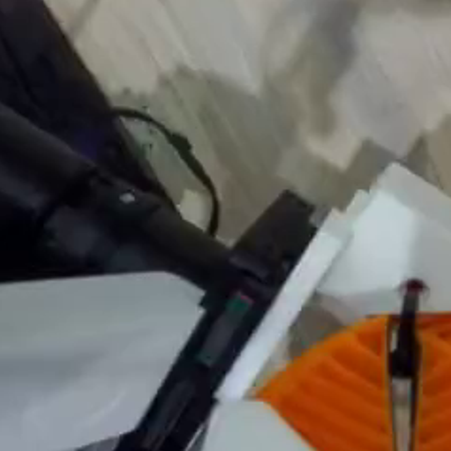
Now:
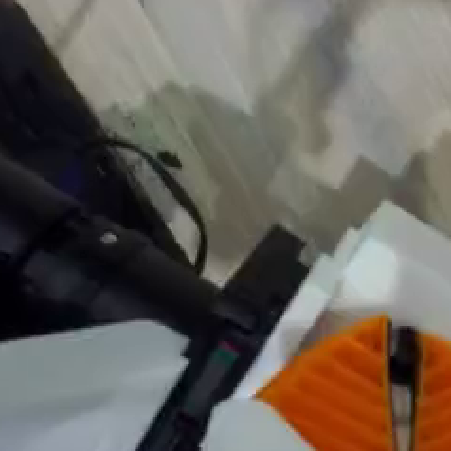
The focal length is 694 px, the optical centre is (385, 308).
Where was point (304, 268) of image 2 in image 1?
[313, 228]
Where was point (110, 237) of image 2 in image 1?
[129, 197]
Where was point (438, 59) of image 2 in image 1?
[443, 43]
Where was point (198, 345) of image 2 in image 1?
[212, 298]
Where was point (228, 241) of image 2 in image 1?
[236, 223]
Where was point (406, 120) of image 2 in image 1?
[411, 103]
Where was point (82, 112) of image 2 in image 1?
[94, 94]
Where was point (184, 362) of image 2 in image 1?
[200, 312]
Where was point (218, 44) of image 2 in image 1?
[229, 29]
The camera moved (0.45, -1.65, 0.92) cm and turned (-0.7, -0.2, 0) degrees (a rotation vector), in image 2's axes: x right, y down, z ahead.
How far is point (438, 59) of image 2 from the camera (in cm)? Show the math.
Same point in image 1: (443, 43)
Lens distortion: small
With the camera's turn undone = (443, 43) rotated by (0.7, 0.2, 0) degrees = (446, 33)
Parallax in y = 33 − 59 = -26 px
Pixels from centre = 33 − 308 = -275 px
Depth = (focal length × move down − pixels from centre × move ahead) / parallax = (694 × (-1.65) − (-275) × 0.92) / (-26) = (-1145.1 − (-253)) / (-26) = -892.1 / (-26) = 34.3 cm
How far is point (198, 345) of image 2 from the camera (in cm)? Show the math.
Same point in image 1: (212, 298)
Lens distortion: small
With the camera's turn undone = (212, 298) rotated by (0.7, 0.2, 0) degrees = (215, 290)
Parallax in y = 290 − 345 = -55 px
Pixels from centre = 290 − 308 = -18 px
Depth = (focal length × move down − pixels from centre × move ahead) / parallax = (694 × (-1.65) − (-18) × 0.92) / (-55) = (-1145.1 − (-16.56)) / (-55) = -1128.54 / (-55) = 20.5 cm
